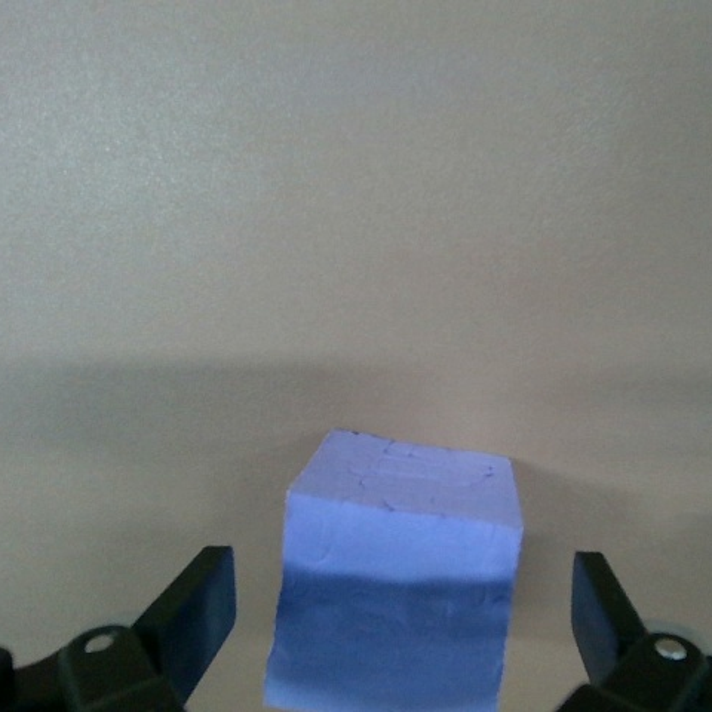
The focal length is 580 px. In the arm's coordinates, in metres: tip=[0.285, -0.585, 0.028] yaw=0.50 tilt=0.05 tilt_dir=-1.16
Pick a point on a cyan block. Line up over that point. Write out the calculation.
Cyan block: at (404, 530)
Going straight down, the gripper lands at: (404, 579)
Gap right in the picture ≈ 0.001 m
Gap up in the picture ≈ 0.025 m
Picture right, in the arm's axes = (cos(yaw), sin(yaw)) = (cos(0.50), sin(0.50)) = (0.878, 0.479)
Picture up, in the arm's axes = (-sin(yaw), cos(yaw)) = (-0.479, 0.878)
Move = gap right · picture right + gap up · picture up = 0.001 · (0.878, 0.479) + 0.025 · (-0.479, 0.878) = (-0.011, 0.022) m
Goal = tip + move = (0.285, -0.585) + (-0.011, 0.022) = (0.274, -0.563) m
Distance to move = √((-0.011)² + 0.022²) = 0.025 m
Lined up before moving (within 0.02 m)? 0.025 ≥ 0.02, so no
